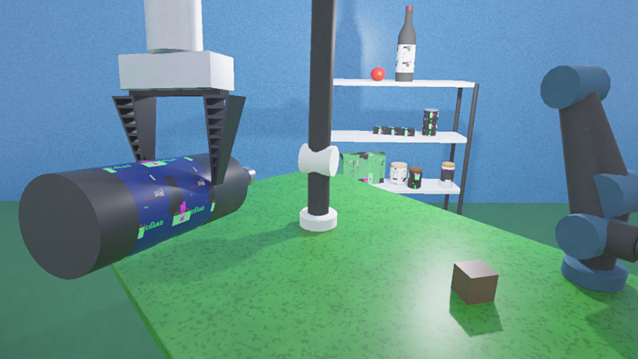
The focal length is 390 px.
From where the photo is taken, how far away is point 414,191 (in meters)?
1.78

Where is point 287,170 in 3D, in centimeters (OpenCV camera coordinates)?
(-24.0, -7.0, 293.4)

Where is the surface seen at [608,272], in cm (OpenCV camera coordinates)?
(52.8, 17.0, 69.3)

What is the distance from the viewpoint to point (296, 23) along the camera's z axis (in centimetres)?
262.3

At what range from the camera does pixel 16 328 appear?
1594mm

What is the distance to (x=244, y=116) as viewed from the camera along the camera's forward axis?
2.81 meters

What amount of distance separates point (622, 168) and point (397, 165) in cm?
118.0

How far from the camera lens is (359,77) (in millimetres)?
2736

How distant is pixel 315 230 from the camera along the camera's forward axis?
0.92m

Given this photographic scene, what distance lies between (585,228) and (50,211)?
76.0 cm

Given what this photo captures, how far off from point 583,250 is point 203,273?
691mm

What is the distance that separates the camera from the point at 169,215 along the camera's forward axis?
373 millimetres

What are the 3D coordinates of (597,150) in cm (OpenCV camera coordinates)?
(49.5, -5.1, 68.0)

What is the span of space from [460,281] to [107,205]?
1.886ft

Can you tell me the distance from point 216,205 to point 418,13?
101.35 inches

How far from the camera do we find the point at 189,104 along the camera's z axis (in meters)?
2.77

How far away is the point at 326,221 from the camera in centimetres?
91.8
